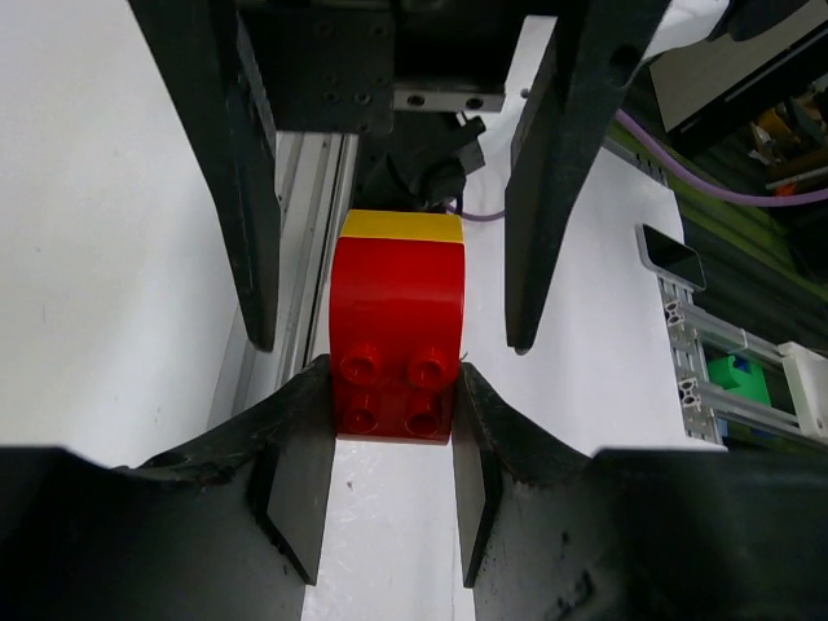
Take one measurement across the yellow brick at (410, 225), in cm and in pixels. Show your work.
Real size ≈ 3.2 cm
Endpoints: (344, 222), (463, 229)
Apparent size = sqrt((463 - 344)^2 + (229 - 222)^2) = 119 px
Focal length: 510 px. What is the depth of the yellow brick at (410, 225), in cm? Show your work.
Depth = focal length * real size / apparent size = 510 * 3.2 / 119 = 13.7 cm
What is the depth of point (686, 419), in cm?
66.6
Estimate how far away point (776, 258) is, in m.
3.533
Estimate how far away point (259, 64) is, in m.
0.146
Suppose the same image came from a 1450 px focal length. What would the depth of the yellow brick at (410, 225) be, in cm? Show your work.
Depth = focal length * real size / apparent size = 1450 * 3.2 / 119 = 39.0 cm
